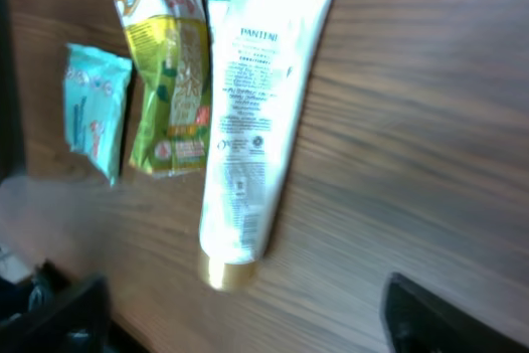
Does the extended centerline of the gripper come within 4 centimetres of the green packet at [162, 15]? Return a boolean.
false
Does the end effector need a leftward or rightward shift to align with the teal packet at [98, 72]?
left
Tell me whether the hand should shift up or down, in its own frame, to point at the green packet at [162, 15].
up
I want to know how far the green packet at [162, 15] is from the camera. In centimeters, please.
20.1
